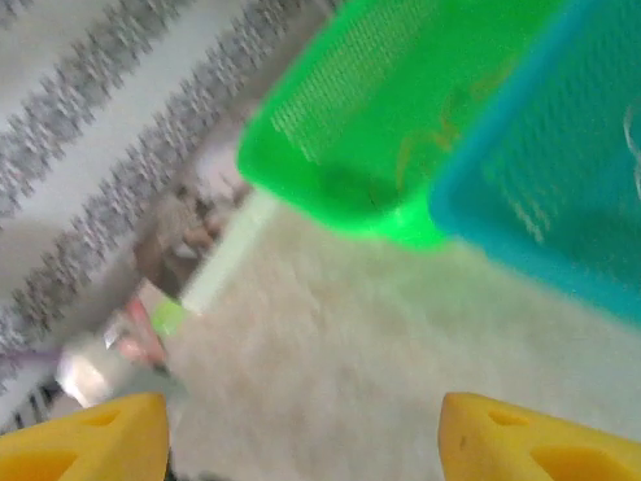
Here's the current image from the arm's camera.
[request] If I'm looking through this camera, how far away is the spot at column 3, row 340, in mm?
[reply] 649 mm
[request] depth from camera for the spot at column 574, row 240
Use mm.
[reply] 354 mm
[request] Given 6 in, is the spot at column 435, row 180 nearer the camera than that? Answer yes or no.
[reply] No
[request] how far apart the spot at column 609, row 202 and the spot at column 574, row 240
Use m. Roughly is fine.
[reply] 0.04 m
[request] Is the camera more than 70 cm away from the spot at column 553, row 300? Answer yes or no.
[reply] No
